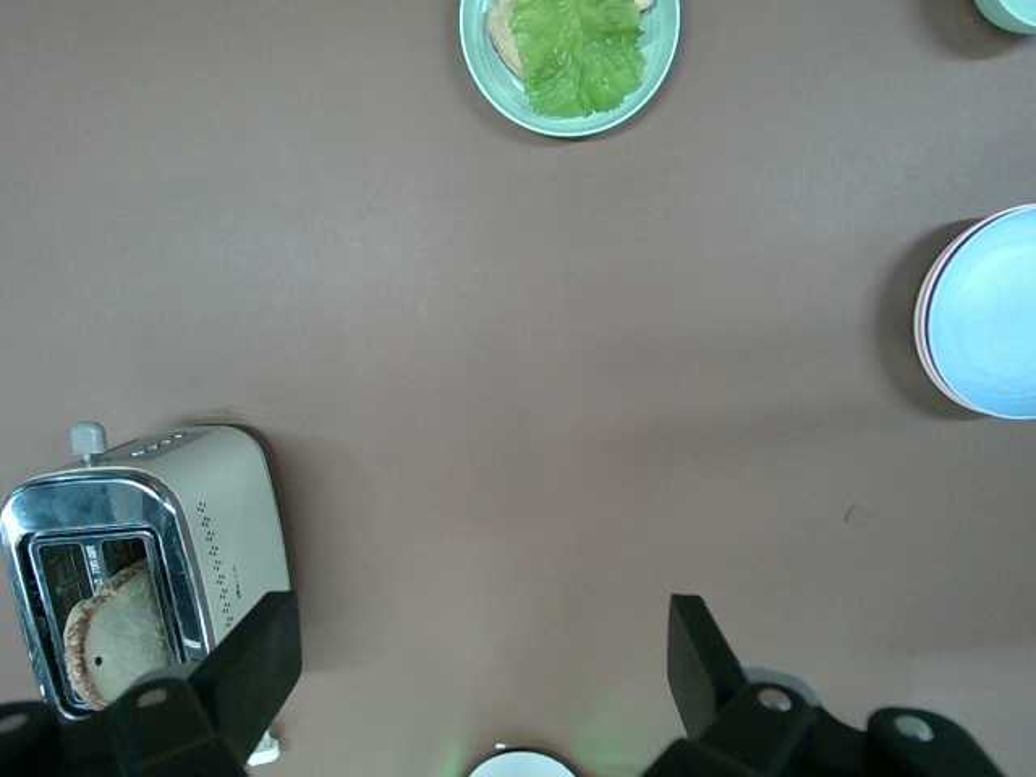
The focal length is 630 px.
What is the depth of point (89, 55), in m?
0.597
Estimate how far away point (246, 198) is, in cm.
61.8
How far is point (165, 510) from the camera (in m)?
0.492
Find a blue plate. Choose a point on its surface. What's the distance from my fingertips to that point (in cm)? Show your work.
Where the fingertips would meet: pixel (483, 632), depth ≈ 16.4 cm
Blue plate: pixel (991, 313), depth ≈ 60.5 cm
Ahead = object depth - fingertip depth = 60.5 - 16.4 = 44.1 cm
Right of the fingertips ≈ 46.6 cm
Down from the fingertips ≈ -14.2 cm
Straight-line distance = √(ahead² + right² + down²) = √(44.1² + 46.6² + (-14.2)²) = 65.7 cm
